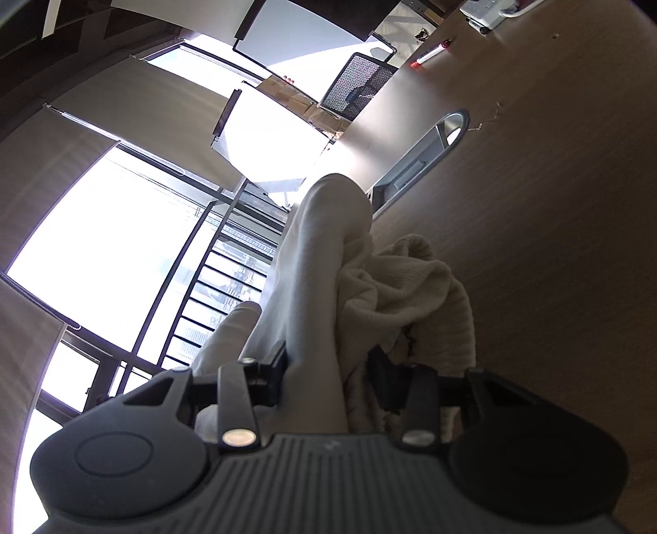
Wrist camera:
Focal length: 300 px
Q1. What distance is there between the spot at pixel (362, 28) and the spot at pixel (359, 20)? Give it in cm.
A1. 5 centimetres

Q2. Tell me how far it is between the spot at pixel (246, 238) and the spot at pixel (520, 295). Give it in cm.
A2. 202 centimetres

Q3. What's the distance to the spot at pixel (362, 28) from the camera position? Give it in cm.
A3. 125 centimetres

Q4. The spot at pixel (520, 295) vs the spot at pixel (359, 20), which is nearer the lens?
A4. the spot at pixel (520, 295)

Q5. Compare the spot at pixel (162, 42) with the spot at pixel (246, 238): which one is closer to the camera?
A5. the spot at pixel (246, 238)

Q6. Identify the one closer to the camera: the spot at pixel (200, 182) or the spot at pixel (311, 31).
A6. the spot at pixel (311, 31)

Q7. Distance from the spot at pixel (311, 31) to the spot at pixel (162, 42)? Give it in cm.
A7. 300 centimetres

